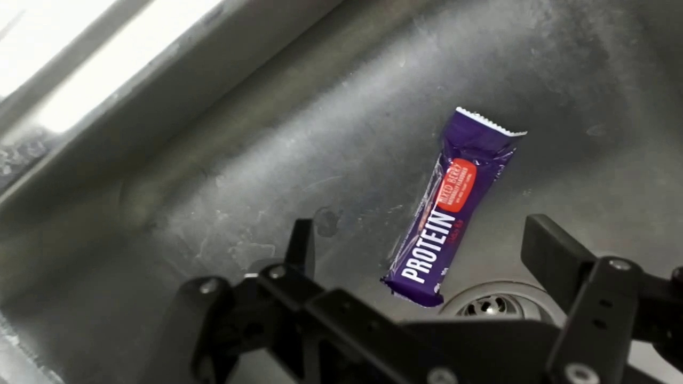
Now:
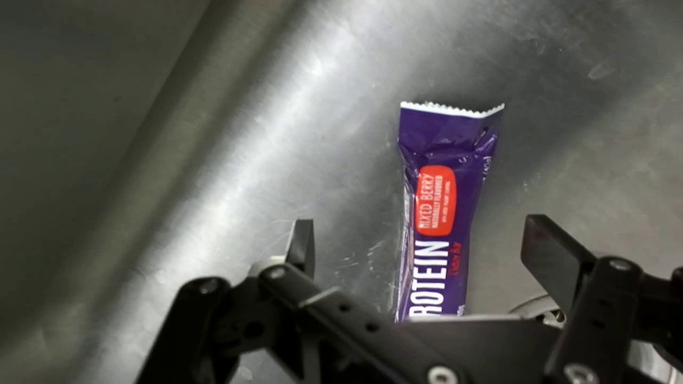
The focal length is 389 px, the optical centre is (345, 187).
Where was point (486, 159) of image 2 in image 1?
[501, 166]
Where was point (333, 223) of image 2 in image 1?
[371, 179]
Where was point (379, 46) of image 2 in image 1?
[453, 61]
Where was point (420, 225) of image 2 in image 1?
[440, 199]
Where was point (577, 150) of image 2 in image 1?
[562, 181]
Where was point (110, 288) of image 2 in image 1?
[176, 177]
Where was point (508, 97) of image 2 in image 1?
[530, 127]
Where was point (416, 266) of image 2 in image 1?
[425, 229]
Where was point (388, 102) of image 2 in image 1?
[445, 103]
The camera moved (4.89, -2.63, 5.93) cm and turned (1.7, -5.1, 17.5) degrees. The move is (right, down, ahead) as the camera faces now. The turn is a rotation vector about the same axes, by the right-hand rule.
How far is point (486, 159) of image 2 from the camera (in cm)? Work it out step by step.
In image 1: (501, 166)
Lens distortion: small
Without the rotation = (501, 166) rotated by (-1.7, 5.1, -17.5) degrees = (529, 124)
Shift in x = 529 - 486 = 43 px
Pixels from centre = 529 - 345 = 184 px
Depth = (focal length * move right - pixels from centre * move ahead) / shift = (389 * 4.89 - 184 * 5.93) / 43 = (1902.21 - 1091.12) / 43 = 811.09 / 43 = 18.9 cm
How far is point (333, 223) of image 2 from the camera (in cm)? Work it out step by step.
In image 1: (371, 179)
Lens distortion: small
Without the rotation = (371, 179) rotated by (-1.7, 5.1, -17.5) degrees = (404, 178)
Shift in x = 404 - 333 = 71 px
Pixels from centre = 404 - 345 = 59 px
Depth = (focal length * move right - pixels from centre * move ahead) / shift = (389 * 4.89 - 59 * 5.93) / 71 = (1902.21 - 349.87) / 71 = 1552.34 / 71 = 21.9 cm
